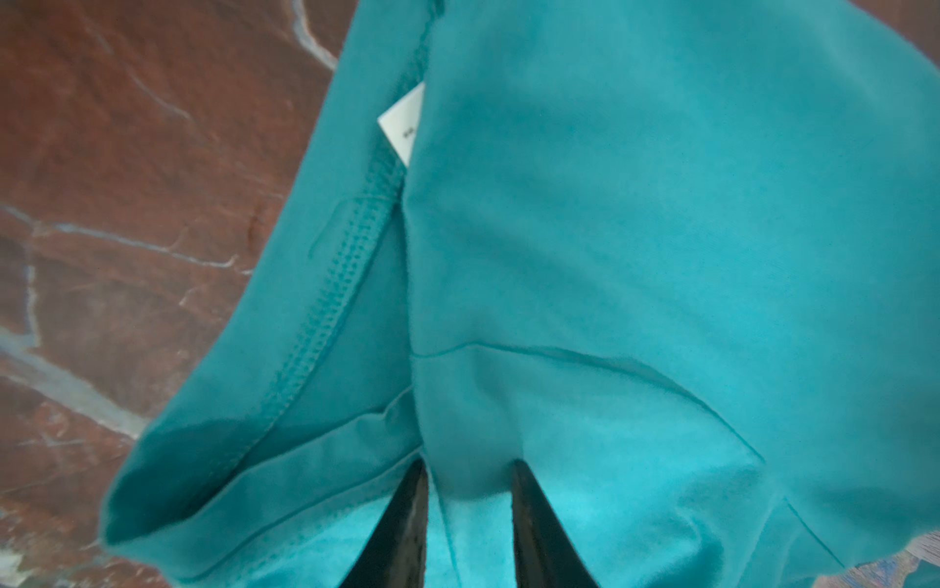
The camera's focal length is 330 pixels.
Do I correct left or right to get aligned with the small white label near (399,121)? Left.
Compute the x-y correction (end-effector frame, no approach) needed to point the gripper at the teal t-shirt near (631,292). 4.4 centimetres right / 4.9 centimetres up.
how far in front of the tool tip is the small white label near (399,121), along the approach About 1.6 centimetres.
